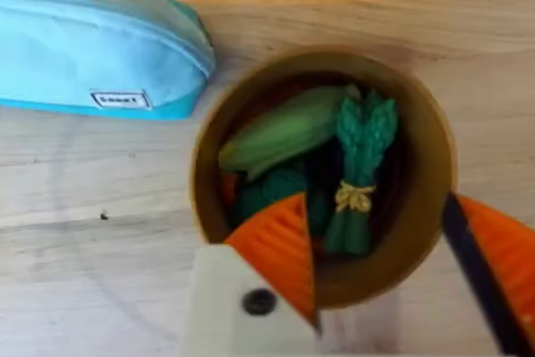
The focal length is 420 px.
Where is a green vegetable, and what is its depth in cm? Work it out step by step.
Pixel: (293, 128)
Edge pixels: (222, 168), (341, 101)
Span in the image = sqrt((341 - 222)^2 + (168 - 101)^2) = 137 px
Real span: about 8.3 cm
Depth = focal length * real span / span in the image = 420 * 8.3 / 137 = 25.4 cm
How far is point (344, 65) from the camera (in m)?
0.23
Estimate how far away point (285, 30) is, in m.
0.30
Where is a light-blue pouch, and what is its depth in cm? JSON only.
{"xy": [87, 57], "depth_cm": 23.6}
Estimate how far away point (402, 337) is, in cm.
33.3
